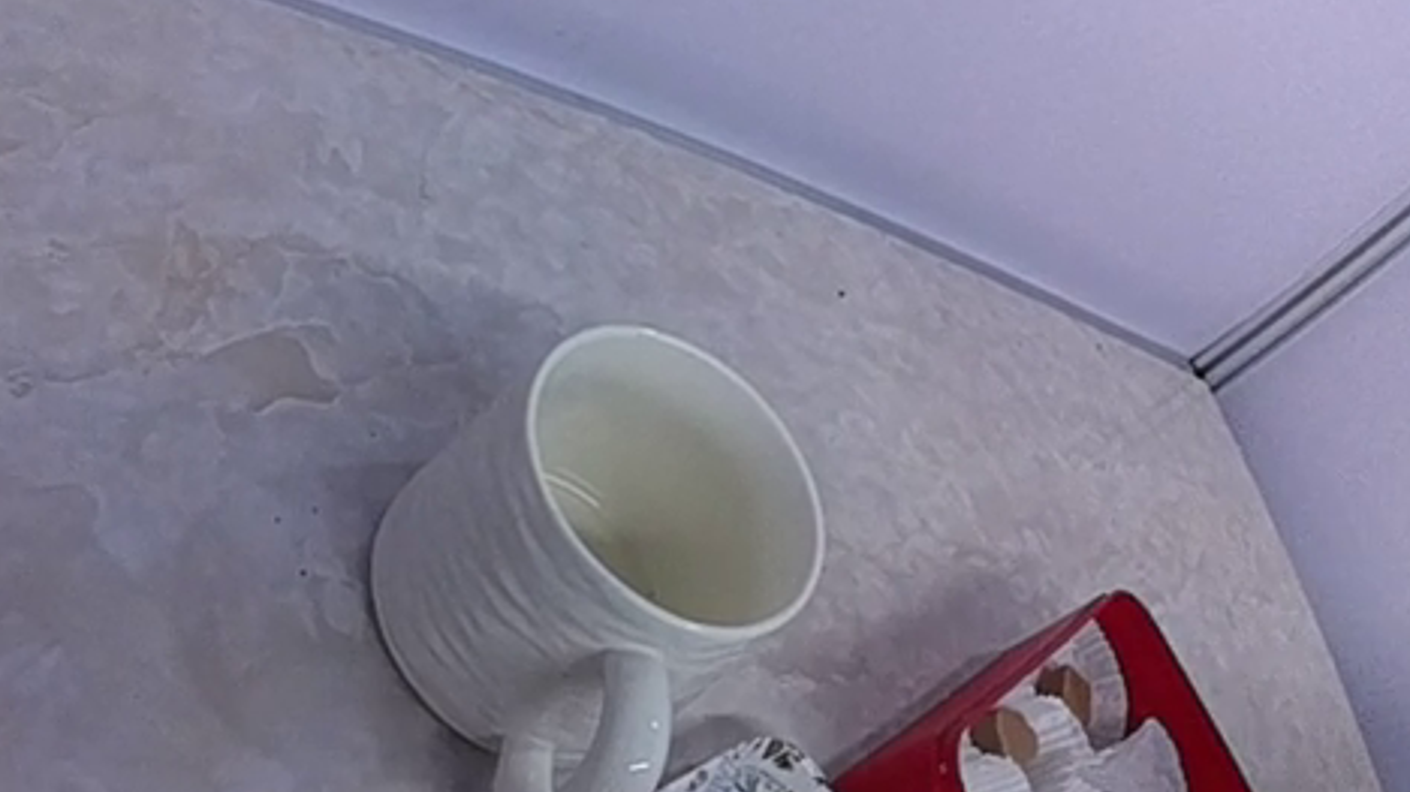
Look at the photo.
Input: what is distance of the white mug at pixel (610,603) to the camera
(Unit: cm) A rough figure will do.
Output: That's 23 centimetres.
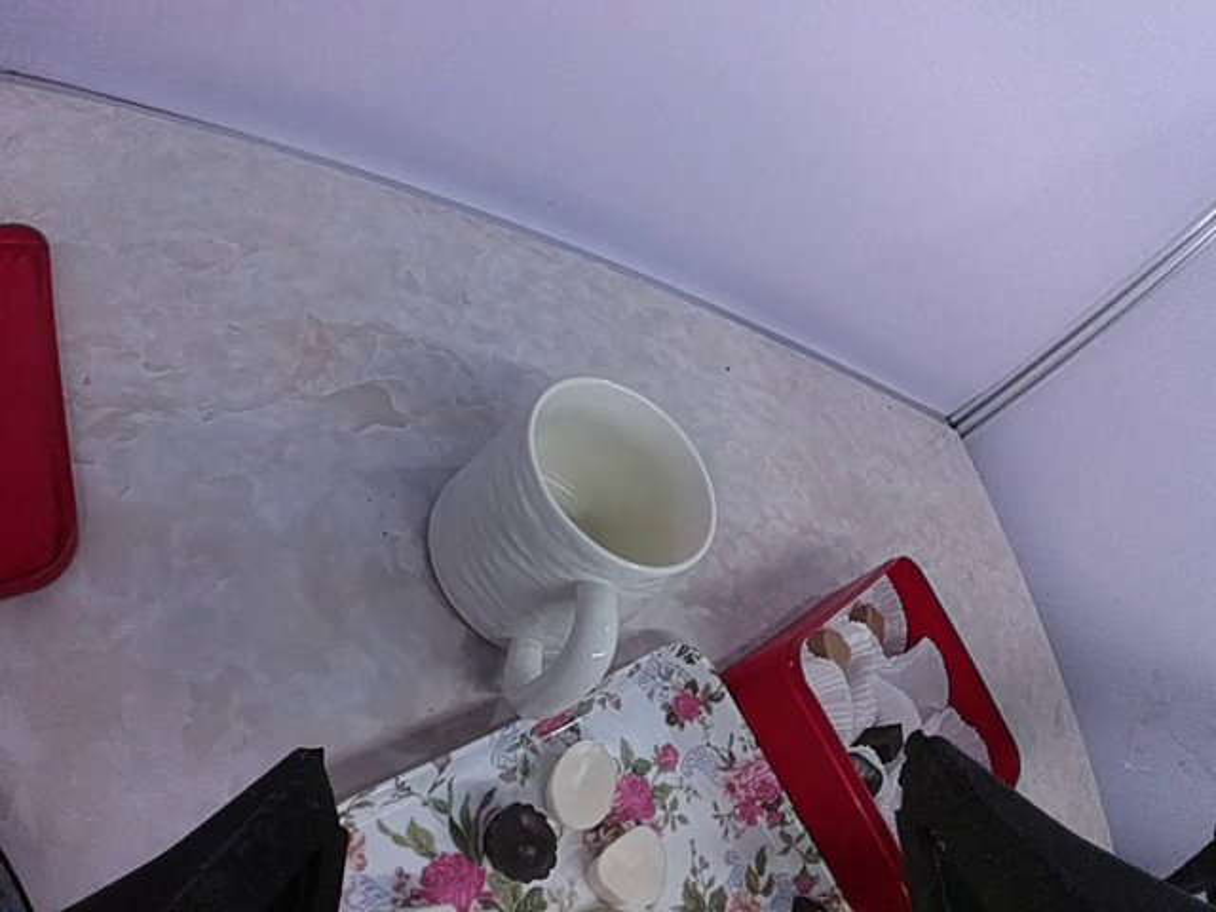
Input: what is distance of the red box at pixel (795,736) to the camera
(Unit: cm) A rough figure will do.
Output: That's 29 centimetres.
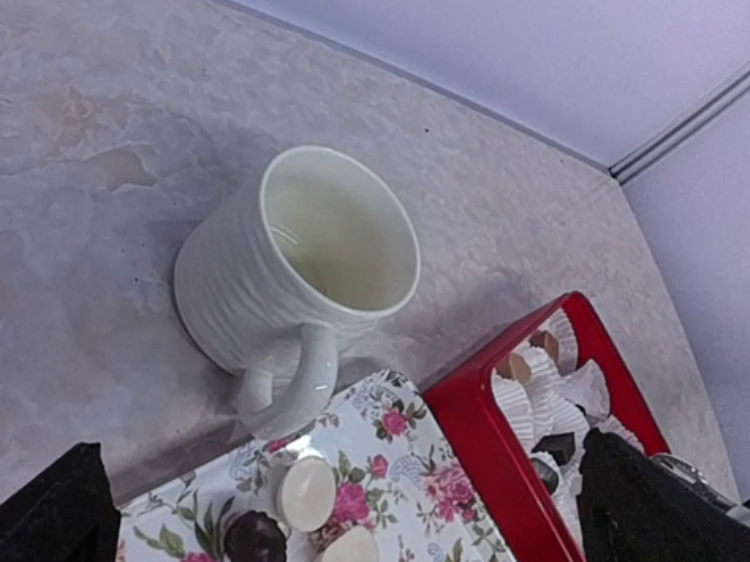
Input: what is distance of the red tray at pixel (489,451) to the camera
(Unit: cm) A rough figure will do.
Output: That's 29 centimetres.
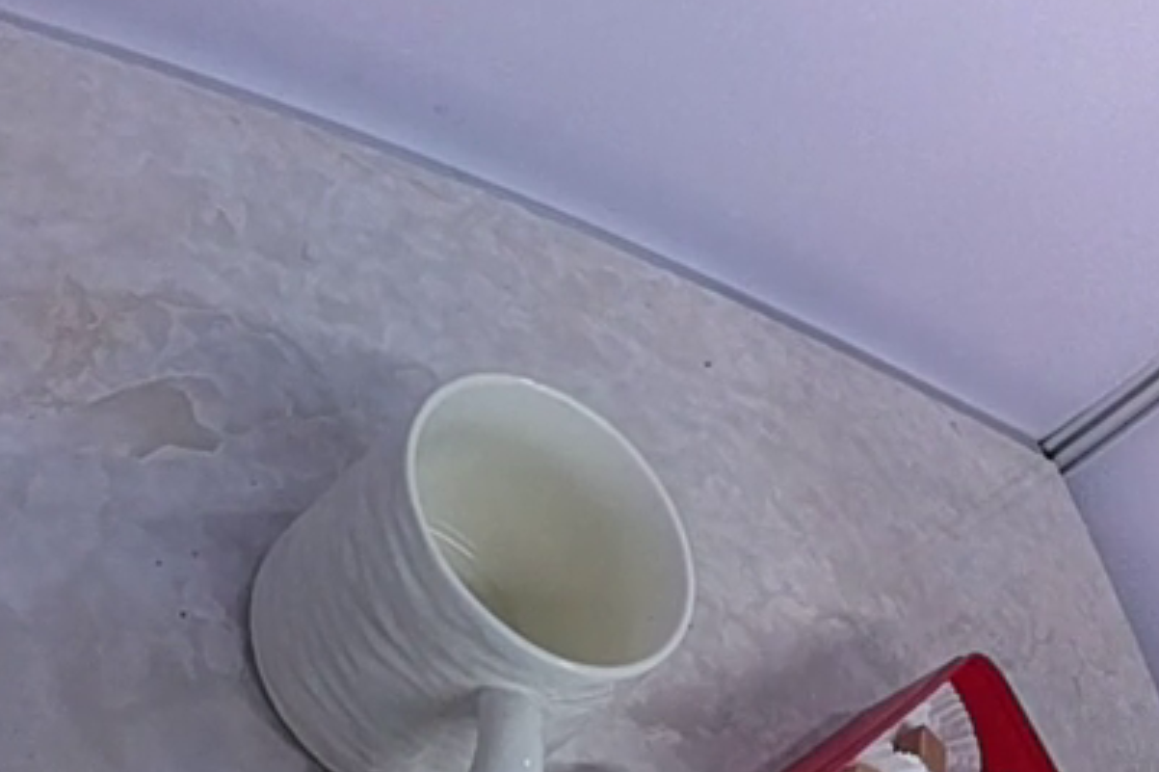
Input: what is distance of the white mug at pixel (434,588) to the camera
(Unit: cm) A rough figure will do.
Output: That's 22 centimetres.
